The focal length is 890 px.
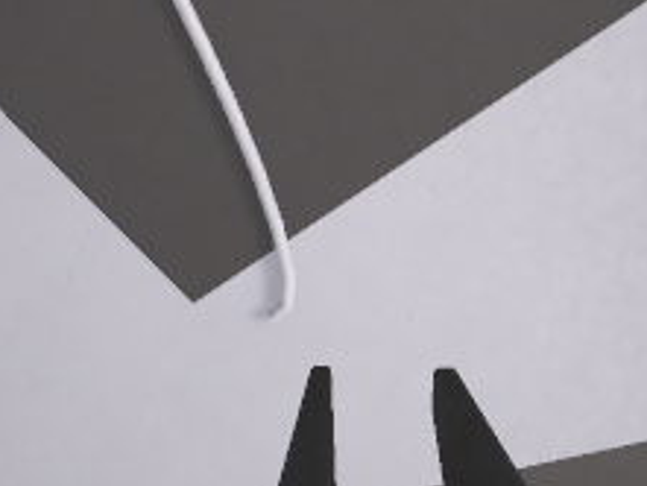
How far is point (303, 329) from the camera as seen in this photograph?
1.288ft

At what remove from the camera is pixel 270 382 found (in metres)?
0.41

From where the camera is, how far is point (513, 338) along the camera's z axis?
40.0 cm

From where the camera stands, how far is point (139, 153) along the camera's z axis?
0.34 metres

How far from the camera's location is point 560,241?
0.38 m

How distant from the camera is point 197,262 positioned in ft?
1.22

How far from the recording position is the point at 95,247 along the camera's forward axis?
0.37 m
